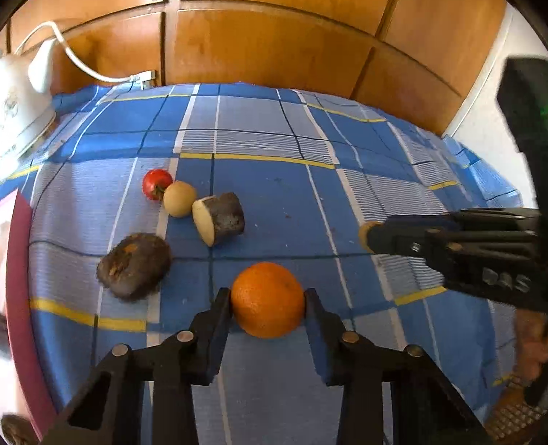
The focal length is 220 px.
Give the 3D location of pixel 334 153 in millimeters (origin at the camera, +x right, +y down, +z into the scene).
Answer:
(74, -84, 253)

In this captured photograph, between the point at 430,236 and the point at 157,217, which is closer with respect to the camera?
the point at 430,236

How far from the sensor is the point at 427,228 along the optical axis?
99mm

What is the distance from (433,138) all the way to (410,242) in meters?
0.543

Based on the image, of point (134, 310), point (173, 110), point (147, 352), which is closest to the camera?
point (147, 352)

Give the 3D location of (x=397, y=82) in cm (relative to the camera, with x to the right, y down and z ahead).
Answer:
(28.6, -32.6, 37.8)

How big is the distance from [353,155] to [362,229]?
158 millimetres

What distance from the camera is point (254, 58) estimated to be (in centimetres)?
31.7

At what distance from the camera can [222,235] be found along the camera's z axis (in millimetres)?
135

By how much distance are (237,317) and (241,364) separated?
0.106 feet

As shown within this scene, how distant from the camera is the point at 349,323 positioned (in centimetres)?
13.7

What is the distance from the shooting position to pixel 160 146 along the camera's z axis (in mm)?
196

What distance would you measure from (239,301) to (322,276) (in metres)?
0.075

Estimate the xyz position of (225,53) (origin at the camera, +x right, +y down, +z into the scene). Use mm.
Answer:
(-81, -297, 298)

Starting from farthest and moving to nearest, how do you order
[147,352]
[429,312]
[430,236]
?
[429,312] > [430,236] > [147,352]

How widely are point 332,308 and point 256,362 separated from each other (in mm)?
63

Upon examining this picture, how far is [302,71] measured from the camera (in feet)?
1.153

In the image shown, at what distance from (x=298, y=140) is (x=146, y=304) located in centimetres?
22.8

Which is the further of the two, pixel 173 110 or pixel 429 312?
pixel 173 110

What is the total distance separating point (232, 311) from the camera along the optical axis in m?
0.107

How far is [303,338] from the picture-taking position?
4.90 inches

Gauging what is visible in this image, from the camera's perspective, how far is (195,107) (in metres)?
0.255

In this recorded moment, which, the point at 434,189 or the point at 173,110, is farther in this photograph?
the point at 434,189
